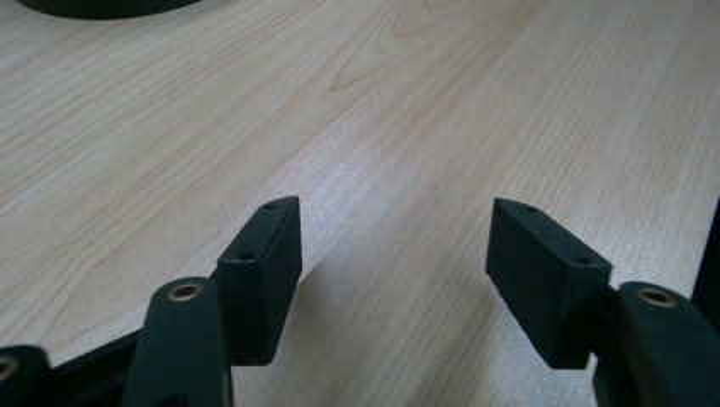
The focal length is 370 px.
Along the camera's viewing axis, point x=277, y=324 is 75 millimetres out.
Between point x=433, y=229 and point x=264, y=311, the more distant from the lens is point x=433, y=229.
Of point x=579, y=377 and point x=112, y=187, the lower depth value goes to point x=579, y=377.
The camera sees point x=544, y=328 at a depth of 74 millimetres.
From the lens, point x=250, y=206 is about 125 millimetres away.
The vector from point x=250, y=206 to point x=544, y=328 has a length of 93 millimetres.
